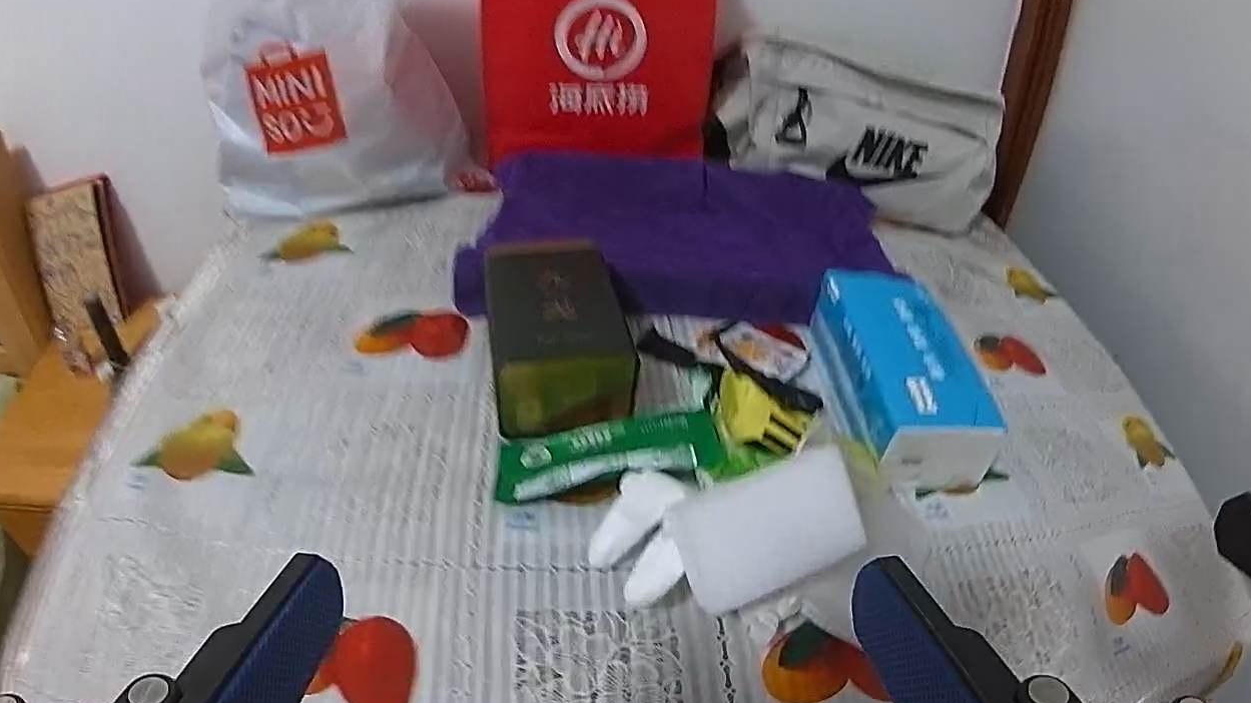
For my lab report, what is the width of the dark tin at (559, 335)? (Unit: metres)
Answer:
I'd put it at 0.079 metres.
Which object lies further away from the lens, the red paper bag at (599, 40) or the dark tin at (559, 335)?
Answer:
The red paper bag is more distant.
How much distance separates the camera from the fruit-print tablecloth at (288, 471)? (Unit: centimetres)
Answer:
Maybe 33.0 centimetres.
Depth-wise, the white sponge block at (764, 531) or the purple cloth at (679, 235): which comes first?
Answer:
The white sponge block is closer to the camera.
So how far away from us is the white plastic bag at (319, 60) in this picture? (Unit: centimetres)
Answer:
The white plastic bag at (319, 60) sits about 41.7 centimetres away.
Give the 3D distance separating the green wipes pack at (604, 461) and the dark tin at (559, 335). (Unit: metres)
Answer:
That's roughly 0.073 metres.
